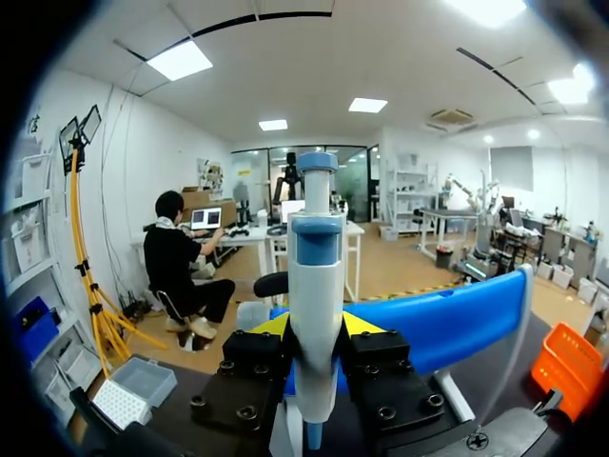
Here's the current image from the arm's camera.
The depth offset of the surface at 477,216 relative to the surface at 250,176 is -11.2 feet.
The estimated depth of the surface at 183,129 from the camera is 8.7 feet.
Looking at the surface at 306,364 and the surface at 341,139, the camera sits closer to the surface at 306,364.
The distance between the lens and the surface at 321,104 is 10.0 feet.
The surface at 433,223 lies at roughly 14.0 feet from the camera.
